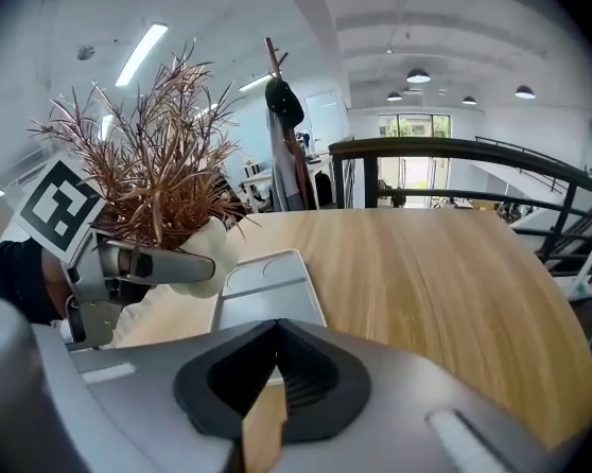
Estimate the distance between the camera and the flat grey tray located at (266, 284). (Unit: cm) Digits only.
37
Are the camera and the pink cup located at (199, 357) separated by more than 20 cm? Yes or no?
Pink cup not visible
